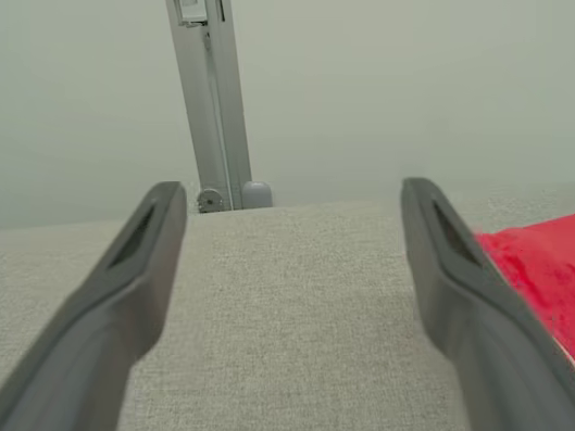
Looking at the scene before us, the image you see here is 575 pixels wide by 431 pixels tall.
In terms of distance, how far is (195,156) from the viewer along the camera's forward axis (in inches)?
28.74

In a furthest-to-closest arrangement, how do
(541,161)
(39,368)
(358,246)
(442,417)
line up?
1. (541,161)
2. (358,246)
3. (442,417)
4. (39,368)

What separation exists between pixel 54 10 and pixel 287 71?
0.976 ft

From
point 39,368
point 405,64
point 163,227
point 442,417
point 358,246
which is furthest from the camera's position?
point 405,64

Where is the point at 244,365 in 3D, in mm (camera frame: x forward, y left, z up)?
(298, 24, -80)

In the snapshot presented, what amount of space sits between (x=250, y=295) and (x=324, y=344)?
0.204 ft

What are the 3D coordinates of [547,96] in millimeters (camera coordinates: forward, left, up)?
(693, -339, 156)

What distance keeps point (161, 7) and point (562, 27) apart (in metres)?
0.497

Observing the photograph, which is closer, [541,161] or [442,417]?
[442,417]

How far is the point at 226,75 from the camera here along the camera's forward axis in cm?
67.7

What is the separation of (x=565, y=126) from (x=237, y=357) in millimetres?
606

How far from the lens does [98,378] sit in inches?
2.82

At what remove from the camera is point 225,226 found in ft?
1.448

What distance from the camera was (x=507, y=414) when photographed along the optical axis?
0.068 m

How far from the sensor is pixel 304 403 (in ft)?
0.905

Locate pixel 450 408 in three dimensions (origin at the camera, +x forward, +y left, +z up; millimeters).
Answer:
(269, -78, -92)

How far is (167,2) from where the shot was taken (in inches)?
24.50

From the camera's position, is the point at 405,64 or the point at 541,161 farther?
the point at 541,161

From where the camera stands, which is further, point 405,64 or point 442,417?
point 405,64

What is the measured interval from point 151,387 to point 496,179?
606 millimetres

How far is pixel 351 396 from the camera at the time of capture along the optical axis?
0.912 ft

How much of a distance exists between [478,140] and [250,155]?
0.311 m

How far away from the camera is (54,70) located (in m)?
0.660
